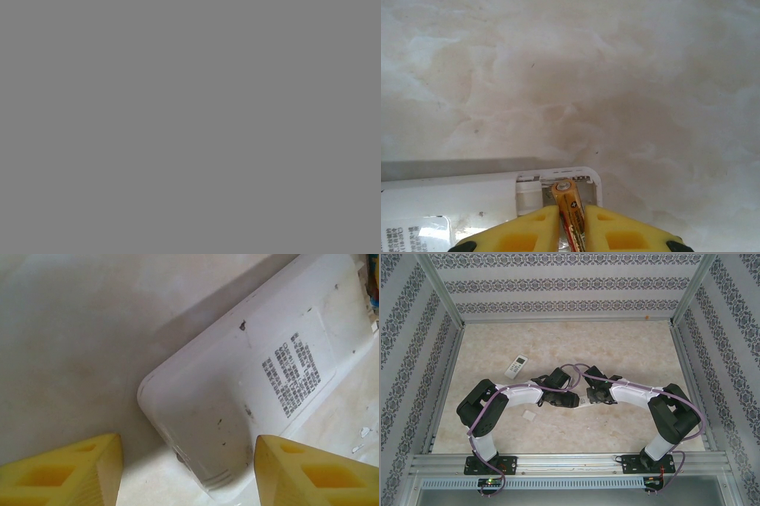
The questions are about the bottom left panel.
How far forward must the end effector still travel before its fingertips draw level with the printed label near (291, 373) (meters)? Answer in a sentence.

Depth-wise, along the approach, the printed label near (291, 373) lies in front of the fingers by 0.017 meters.

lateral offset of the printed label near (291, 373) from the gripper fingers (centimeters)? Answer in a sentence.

Compared with the fingertips, the printed label near (291, 373) sits off to the side by 3.5 centimeters to the right.

